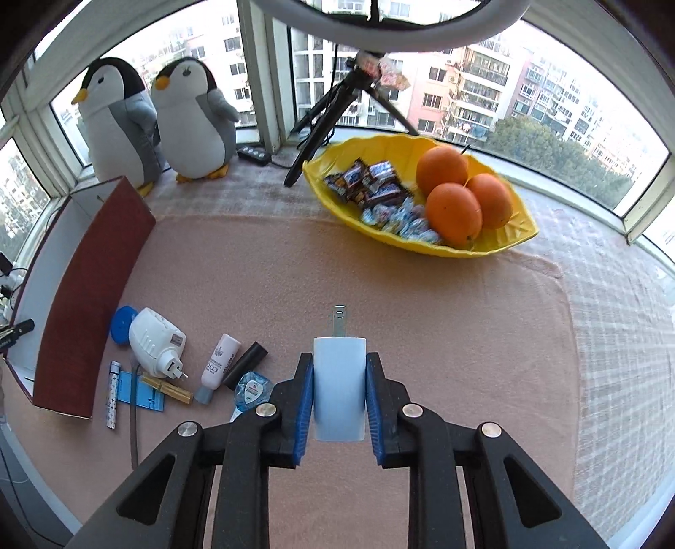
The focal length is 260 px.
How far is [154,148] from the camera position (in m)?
0.325

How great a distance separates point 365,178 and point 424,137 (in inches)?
5.33

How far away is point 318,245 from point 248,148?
256 millimetres

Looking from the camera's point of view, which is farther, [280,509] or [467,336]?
[467,336]

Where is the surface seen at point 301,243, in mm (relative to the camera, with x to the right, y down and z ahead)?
(-45, -59, 303)

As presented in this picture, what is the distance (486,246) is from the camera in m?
0.284

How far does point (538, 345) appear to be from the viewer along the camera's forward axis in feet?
0.806

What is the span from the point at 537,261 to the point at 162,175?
672 mm

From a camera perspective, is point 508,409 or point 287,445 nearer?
point 287,445

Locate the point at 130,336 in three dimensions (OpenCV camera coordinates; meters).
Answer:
(-0.208, 0.043, 0.196)

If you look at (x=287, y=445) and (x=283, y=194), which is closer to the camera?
(x=287, y=445)

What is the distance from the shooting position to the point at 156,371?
0.197m

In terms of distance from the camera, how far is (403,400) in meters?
0.082

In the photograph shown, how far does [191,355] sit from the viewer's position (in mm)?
240

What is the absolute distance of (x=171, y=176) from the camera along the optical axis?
38.3 centimetres

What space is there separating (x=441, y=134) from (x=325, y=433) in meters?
0.487

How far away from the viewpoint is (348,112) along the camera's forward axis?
0.365 m

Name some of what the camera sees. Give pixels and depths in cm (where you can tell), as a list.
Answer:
- pale blue plug adapter (338,386): 9.9 cm
- patterned pen-like stick (112,395)
- gold bar (167,388): 20.6 cm
- blue lid (122,325): 23.7 cm
- black cylinder (245,365): 22.5 cm
- blue card (141,392): 21.3 cm
